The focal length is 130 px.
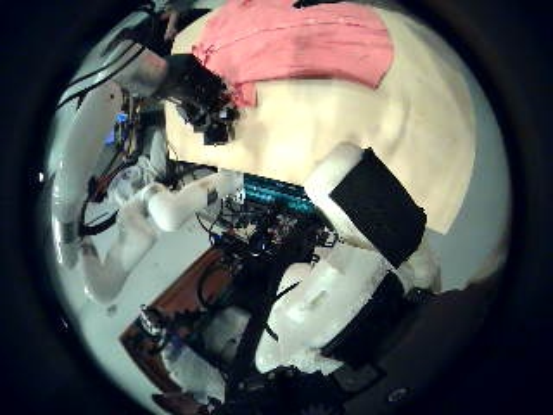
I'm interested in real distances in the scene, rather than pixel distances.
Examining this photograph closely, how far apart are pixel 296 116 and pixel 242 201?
0.387 meters

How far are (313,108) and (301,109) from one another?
0.029 meters

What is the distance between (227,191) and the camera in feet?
1.488

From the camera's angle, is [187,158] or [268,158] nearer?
[268,158]

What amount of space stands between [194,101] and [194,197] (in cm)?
24.8

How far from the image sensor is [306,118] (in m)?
0.266

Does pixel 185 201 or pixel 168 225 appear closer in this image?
pixel 168 225

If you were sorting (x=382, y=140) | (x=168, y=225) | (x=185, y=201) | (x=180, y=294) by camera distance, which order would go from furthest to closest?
(x=180, y=294) → (x=185, y=201) → (x=168, y=225) → (x=382, y=140)

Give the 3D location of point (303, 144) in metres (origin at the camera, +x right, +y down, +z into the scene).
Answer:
(0.077, -0.147, 0.301)

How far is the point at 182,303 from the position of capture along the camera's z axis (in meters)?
0.992

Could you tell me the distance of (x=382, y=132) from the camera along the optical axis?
203 mm

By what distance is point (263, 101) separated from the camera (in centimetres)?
28.5

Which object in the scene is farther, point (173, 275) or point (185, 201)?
point (173, 275)

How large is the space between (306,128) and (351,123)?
0.343 feet

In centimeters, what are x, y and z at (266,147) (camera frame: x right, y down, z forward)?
(-1.5, -15.7, 34.6)

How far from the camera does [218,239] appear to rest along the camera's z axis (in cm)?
29.3

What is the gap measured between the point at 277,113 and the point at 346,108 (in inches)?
6.53

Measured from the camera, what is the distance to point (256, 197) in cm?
51.5

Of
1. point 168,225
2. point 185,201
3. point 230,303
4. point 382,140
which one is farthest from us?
point 230,303

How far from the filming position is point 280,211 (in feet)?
1.509

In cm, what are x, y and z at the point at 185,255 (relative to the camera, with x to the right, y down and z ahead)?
(-114.4, 67.4, 146.3)

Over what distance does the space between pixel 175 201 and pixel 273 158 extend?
29.0 cm

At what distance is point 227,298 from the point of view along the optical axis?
536 millimetres
